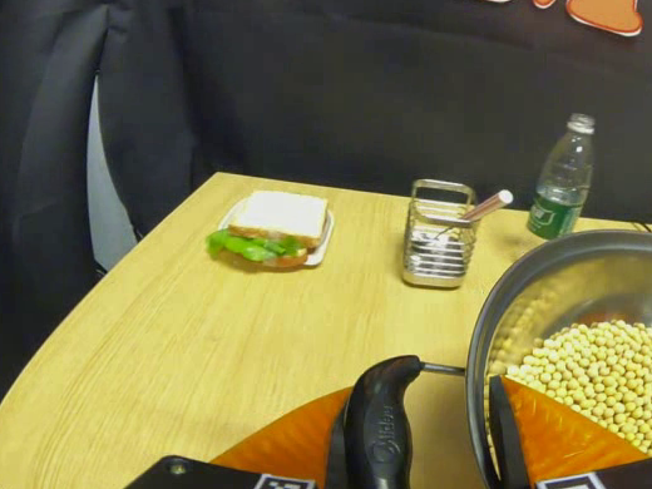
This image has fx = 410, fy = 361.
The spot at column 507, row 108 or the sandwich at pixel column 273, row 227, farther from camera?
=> the spot at column 507, row 108
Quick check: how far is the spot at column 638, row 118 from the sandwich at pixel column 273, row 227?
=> 676 mm
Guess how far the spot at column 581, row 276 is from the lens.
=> 206 mm
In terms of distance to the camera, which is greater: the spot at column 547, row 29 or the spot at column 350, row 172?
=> the spot at column 350, row 172
